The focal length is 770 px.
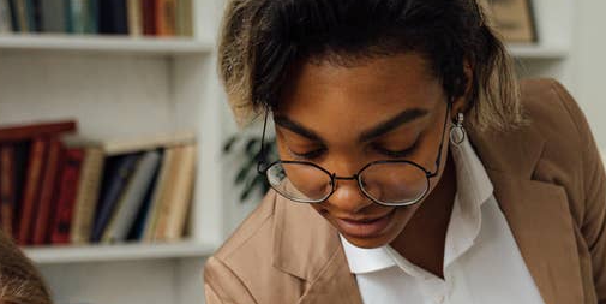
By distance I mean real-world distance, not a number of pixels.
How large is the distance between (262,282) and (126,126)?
1196mm

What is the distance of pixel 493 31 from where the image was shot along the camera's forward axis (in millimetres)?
882

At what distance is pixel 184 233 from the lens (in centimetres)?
199

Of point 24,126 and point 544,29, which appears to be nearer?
point 24,126

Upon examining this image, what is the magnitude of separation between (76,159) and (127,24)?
1.14ft

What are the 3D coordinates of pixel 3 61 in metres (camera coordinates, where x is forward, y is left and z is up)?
(1.92, 0.75, 0.23)

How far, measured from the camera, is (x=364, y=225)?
0.82 meters

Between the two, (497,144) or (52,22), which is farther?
(52,22)

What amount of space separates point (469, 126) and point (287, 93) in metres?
0.34

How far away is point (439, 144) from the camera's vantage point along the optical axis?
83cm

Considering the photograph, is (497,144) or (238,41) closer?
(238,41)

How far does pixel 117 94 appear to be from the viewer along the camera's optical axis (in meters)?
2.03

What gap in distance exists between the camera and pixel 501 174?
1060mm

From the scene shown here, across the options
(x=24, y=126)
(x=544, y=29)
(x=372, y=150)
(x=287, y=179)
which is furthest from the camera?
(x=544, y=29)

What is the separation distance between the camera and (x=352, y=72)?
73 cm

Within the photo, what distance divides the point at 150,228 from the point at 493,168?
1093mm

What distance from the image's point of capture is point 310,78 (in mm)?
744

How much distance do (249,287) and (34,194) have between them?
1.03 meters

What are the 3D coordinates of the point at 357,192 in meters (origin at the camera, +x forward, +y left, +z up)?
(0.78, -0.05, -0.04)

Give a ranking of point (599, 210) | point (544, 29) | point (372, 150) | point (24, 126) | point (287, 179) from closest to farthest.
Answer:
point (372, 150), point (287, 179), point (599, 210), point (24, 126), point (544, 29)

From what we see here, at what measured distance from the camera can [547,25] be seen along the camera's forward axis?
2.17 m

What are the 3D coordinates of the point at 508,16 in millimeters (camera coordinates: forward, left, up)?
(2178, -573, 379)

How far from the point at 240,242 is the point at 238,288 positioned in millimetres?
62
